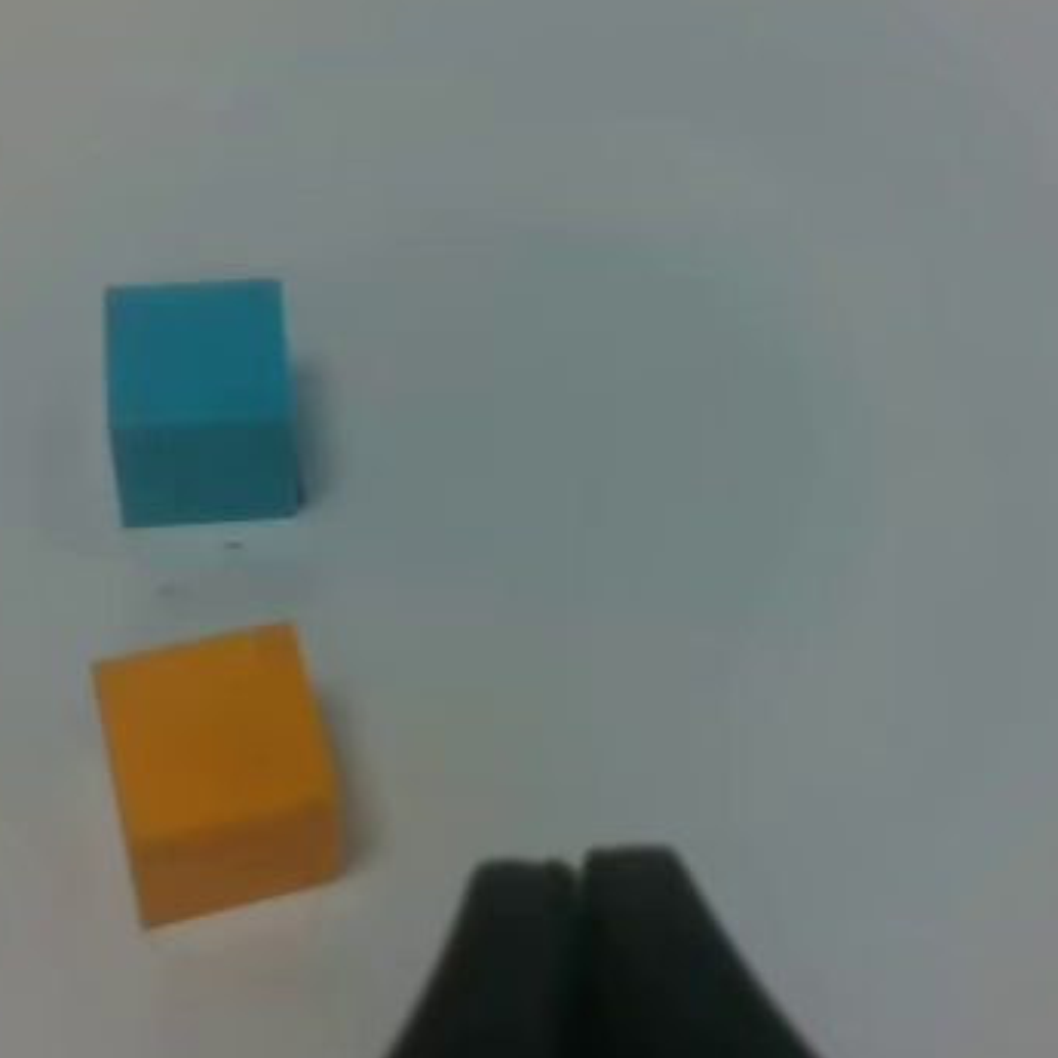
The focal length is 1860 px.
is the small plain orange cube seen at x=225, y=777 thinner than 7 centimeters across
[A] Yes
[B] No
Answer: [A] Yes
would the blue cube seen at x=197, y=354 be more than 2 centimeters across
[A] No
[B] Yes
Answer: [B] Yes
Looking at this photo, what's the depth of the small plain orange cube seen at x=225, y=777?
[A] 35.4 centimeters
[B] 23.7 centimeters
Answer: [A] 35.4 centimeters
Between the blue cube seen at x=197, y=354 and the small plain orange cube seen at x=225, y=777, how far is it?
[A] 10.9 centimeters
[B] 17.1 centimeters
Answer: [A] 10.9 centimeters
